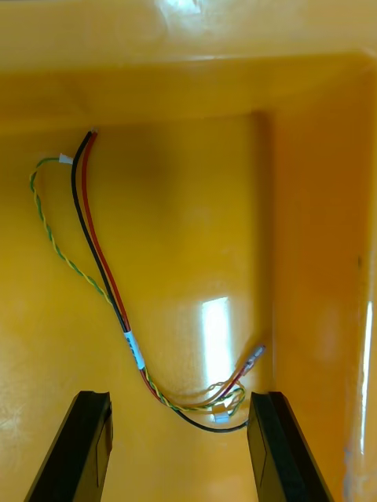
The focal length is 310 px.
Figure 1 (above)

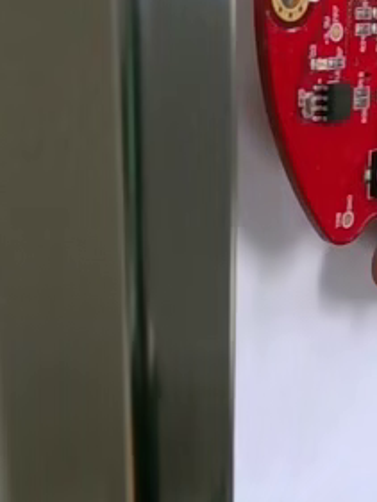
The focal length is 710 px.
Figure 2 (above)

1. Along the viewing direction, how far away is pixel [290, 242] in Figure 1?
around 148 mm
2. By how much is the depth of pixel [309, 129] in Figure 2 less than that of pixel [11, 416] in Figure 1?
76 mm
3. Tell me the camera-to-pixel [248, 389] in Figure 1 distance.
around 183 mm
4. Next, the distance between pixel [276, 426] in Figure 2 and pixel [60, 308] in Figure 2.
around 44 mm
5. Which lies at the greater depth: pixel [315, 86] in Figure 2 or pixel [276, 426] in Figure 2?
pixel [276, 426] in Figure 2
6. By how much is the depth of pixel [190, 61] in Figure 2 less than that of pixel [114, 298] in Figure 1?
96 mm
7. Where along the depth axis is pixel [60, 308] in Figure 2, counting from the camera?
around 99 mm
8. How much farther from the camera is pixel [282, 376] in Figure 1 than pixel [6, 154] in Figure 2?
84 mm
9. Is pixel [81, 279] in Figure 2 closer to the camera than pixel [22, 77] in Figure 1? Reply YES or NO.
NO
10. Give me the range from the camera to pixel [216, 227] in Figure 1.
around 156 mm
